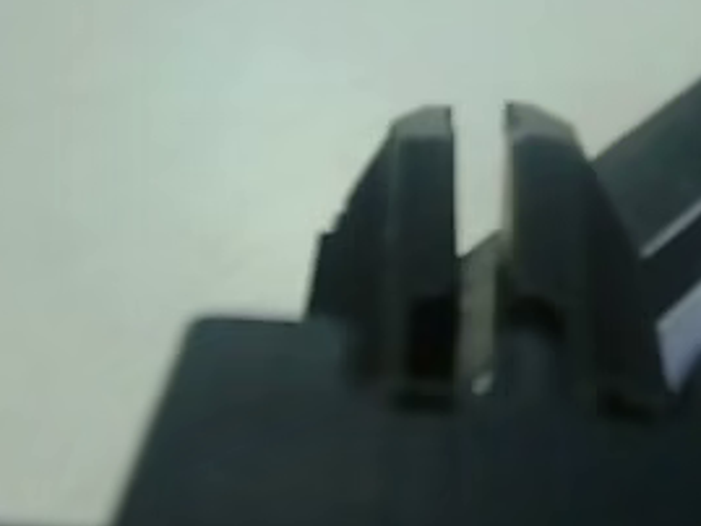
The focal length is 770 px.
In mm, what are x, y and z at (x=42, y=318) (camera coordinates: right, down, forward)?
(-48, 8, 132)

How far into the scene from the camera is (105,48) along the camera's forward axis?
15.4 cm

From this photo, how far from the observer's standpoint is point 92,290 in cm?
13.3

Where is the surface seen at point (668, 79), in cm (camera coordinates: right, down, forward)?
(6.2, -3.6, 14.2)

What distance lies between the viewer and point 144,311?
131 millimetres

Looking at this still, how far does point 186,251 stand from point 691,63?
0.102m

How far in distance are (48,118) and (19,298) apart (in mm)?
35

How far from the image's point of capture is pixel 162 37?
154 mm

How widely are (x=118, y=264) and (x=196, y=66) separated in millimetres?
42

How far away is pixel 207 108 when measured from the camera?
5.77 inches

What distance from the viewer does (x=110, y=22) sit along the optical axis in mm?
157

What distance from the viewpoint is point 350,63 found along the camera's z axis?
14.9 centimetres

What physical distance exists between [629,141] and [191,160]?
0.077 m

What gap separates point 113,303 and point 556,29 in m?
0.097

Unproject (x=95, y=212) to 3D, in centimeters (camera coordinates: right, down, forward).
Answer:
(-4.3, -0.9, 13.9)

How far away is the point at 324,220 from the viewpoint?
0.135 metres

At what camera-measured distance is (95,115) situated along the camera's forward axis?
147 mm
